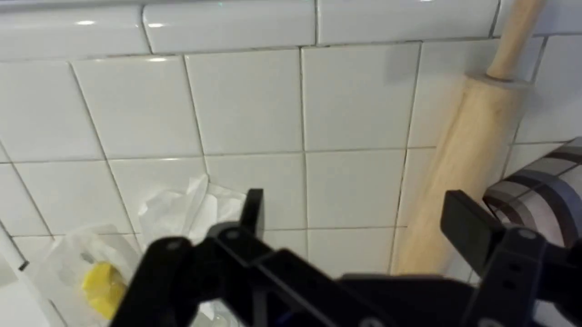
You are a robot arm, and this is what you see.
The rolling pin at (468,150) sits 0.303 m from the camera.
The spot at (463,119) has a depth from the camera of 0.297 m.
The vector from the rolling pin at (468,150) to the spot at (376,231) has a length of 0.165 m.
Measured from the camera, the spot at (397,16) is 0.296 m away.
